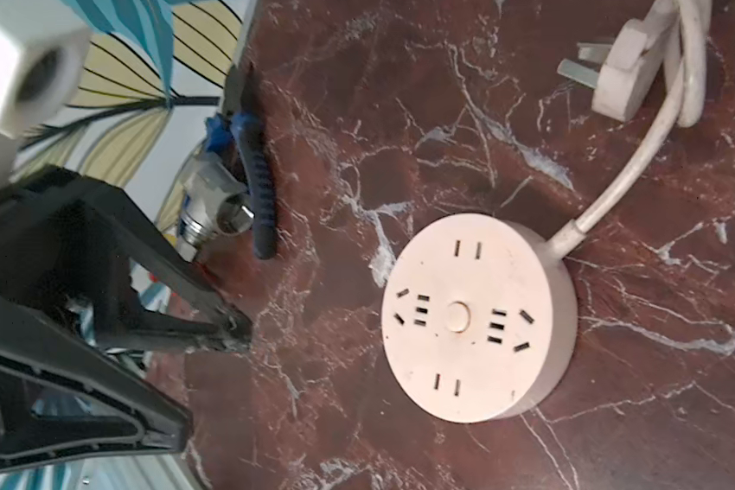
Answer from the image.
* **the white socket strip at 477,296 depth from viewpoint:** 292 mm
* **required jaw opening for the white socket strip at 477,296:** 103 mm
